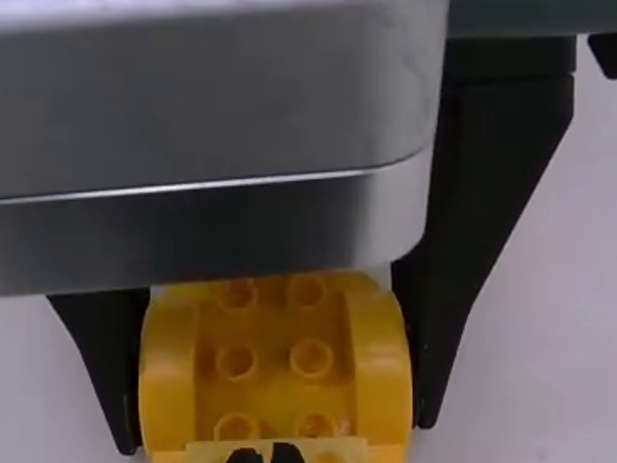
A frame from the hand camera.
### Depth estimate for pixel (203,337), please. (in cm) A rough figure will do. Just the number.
14

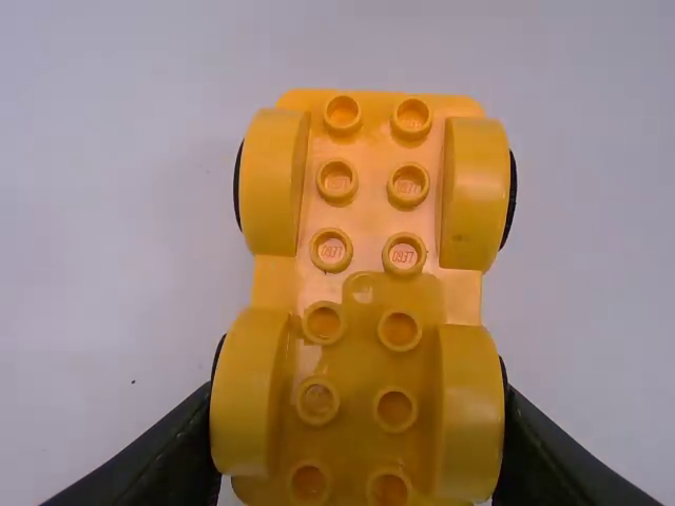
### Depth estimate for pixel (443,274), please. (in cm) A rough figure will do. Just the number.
9

